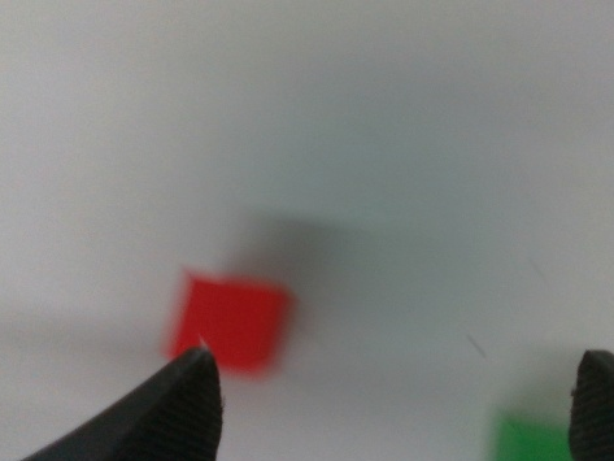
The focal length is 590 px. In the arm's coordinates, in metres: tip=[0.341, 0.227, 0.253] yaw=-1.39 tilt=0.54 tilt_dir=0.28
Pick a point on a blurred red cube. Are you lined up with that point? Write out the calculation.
Blurred red cube: at (230, 320)
Where the gripper would land: (399, 356)
Gap right in the image: about -0.083 m
Gap up in the image: about 0.019 m
Image right, in the arm's axes = (cos(yaw), sin(yaw)) = (cos(-1.39), sin(-1.39)) = (0.180, -0.984)
Image up, in the arm's axes = (-sin(yaw), cos(yaw)) = (0.984, 0.180)
Move = gap right * image right + gap up * image up = -0.083 * (0.180, -0.984) + 0.019 * (0.984, 0.180) = (0.004, 0.085) m
Goal = tip + move = (0.341, 0.227) + (0.004, 0.085) = (0.345, 0.312) m
Distance to move = sqrt(0.004^2 + 0.085^2) = 0.085 m
Lined up (within 0.02 m)? 0.085 >= 0.02, so no
